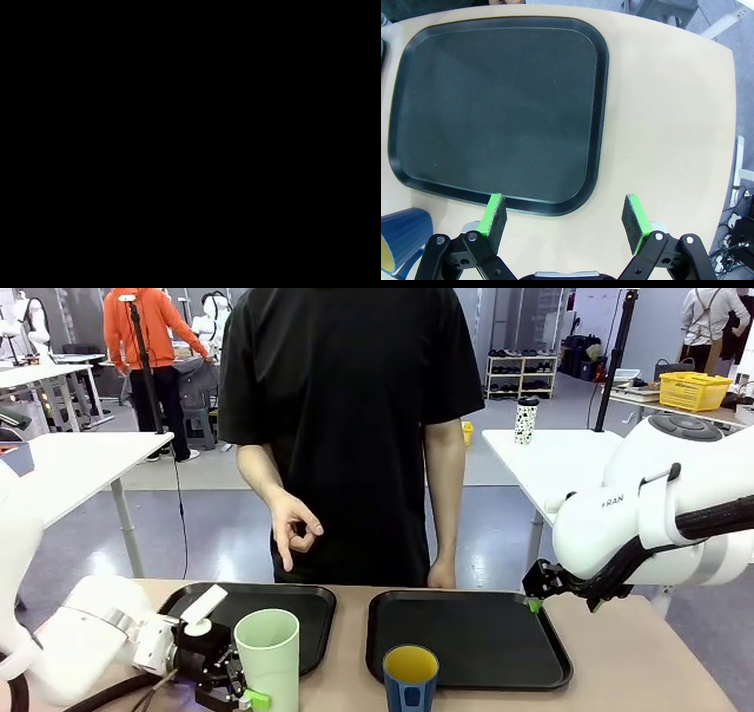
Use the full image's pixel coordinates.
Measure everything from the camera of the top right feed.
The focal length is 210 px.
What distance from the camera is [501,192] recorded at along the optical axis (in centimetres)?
27.9

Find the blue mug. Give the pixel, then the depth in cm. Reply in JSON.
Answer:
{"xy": [401, 239], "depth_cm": 19.6}

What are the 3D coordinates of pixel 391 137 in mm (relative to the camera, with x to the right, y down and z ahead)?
(-304, -12, 271)

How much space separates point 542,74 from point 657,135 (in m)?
0.181

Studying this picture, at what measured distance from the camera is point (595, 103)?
0.892ft

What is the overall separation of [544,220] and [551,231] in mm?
21

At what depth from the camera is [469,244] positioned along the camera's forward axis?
9.8 cm

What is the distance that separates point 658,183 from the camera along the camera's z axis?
11.00 inches

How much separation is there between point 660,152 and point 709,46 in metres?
0.207

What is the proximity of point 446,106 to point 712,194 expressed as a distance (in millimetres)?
437

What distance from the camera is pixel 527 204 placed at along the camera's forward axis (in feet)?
0.904

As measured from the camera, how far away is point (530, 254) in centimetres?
28.7

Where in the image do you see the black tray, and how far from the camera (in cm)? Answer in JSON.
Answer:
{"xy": [497, 105], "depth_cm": 27.6}

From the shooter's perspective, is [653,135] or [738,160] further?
[738,160]

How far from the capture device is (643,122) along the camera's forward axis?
0.277m

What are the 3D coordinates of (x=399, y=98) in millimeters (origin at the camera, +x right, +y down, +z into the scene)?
(-291, -79, 275)

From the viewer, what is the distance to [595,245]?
0.932ft

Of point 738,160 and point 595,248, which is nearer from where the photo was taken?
point 595,248
